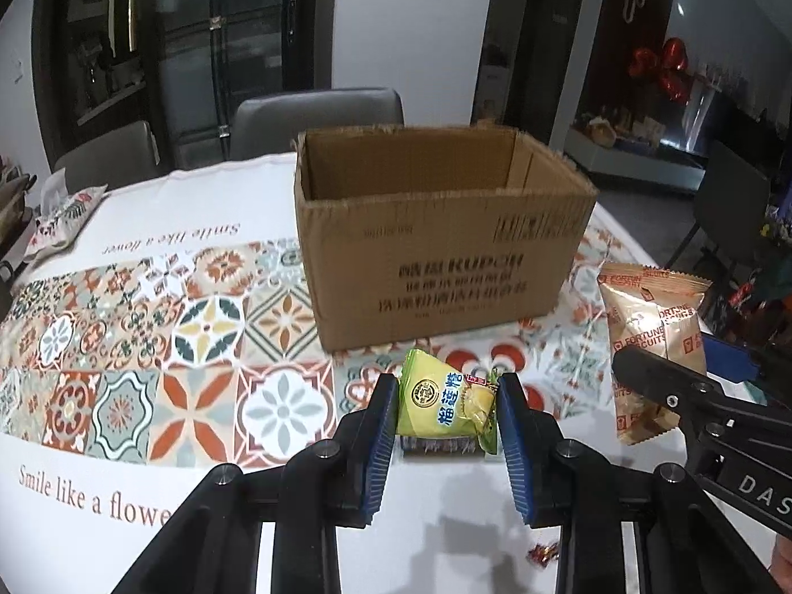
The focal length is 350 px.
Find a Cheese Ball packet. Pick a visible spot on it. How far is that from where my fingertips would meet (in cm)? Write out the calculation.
Where the fingertips would meet: at (446, 386), depth ≈ 13.1 cm
Cheese Ball packet: at (443, 402), depth ≈ 11.6 cm
Forward = object depth − fingertip depth = 11.6 − 13.1 = -1.5 cm
Right of the fingertips ≈ -0.1 cm
Down from the fingertips ≈ 0.2 cm
Straight-line distance = √(forward² + right² + down²) = √((-1.5)² + (-0.1)² + 0.2²) = 1.5 cm
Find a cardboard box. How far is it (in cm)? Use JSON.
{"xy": [427, 233], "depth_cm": 23.5}
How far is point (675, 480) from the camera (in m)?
0.06
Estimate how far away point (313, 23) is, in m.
0.93
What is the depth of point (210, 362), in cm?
27.2
